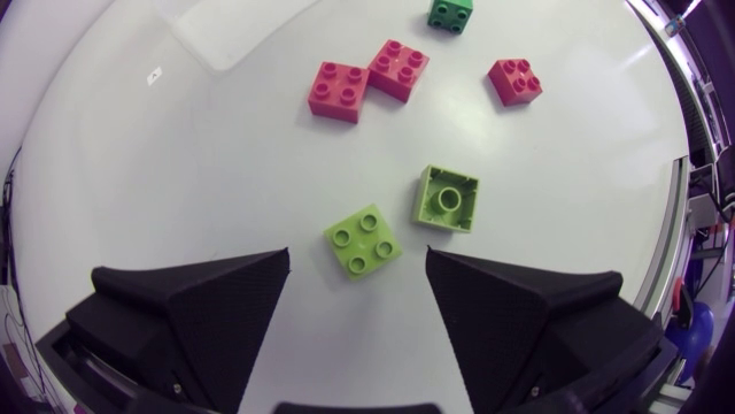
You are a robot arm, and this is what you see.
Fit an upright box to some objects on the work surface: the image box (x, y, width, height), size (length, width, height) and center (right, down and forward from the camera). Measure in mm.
- lime green toy brick: [412, 166, 67, 66]; [37, 32, 24]; [44, -4, 147] mm
- red toy brick: [308, 62, 61, 61]; [34, 31, 23]; [-17, -70, 152] mm
- red toy brick: [488, 60, 54, 46]; [36, 31, 21]; [114, -91, 159] mm
- red toy brick: [369, 40, 61, 62]; [34, 30, 23]; [21, -89, 155] mm

